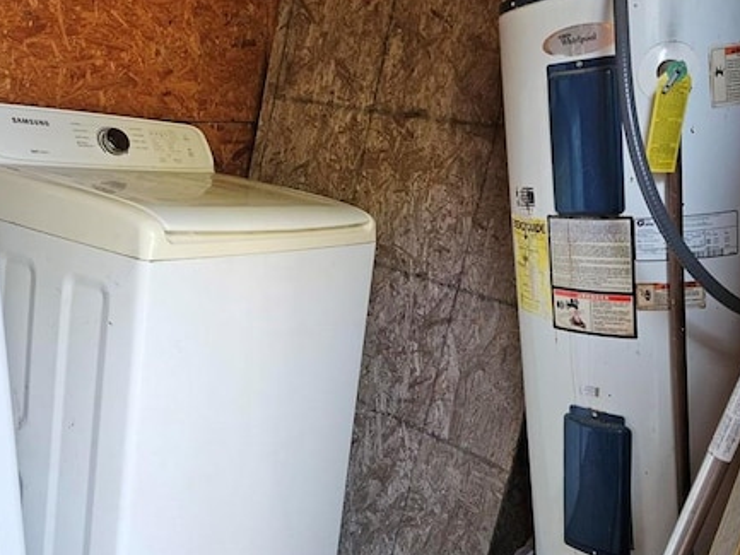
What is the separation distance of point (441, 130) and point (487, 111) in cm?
13

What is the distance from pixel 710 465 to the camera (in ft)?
3.22

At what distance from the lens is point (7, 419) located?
3.38 feet

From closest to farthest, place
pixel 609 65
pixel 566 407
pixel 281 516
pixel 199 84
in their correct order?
1. pixel 609 65
2. pixel 566 407
3. pixel 281 516
4. pixel 199 84

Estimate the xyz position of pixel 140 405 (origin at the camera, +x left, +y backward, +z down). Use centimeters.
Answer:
(37, -116, 21)

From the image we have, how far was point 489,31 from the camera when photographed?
63.2 inches

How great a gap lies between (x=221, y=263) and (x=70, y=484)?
467 mm

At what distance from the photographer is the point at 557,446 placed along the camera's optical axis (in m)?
1.31

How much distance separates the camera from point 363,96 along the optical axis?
182cm

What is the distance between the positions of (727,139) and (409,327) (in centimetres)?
86

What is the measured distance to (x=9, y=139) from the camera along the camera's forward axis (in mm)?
1434

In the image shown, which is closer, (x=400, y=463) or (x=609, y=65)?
(x=609, y=65)

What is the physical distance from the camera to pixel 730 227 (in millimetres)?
1094

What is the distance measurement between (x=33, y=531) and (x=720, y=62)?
1422 millimetres

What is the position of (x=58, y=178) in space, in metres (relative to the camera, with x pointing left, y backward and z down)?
(0.57, -1.32, -0.18)

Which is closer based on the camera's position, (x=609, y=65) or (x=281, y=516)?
(x=609, y=65)

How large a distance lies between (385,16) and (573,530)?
1.28 metres

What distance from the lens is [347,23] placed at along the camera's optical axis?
1866 millimetres

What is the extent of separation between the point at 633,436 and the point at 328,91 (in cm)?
118

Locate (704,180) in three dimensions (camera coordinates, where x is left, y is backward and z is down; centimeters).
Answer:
(-52, -108, -15)

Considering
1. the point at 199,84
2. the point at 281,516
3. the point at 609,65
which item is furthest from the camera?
the point at 199,84

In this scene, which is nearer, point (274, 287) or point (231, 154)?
point (274, 287)

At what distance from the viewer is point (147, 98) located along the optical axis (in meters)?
1.86
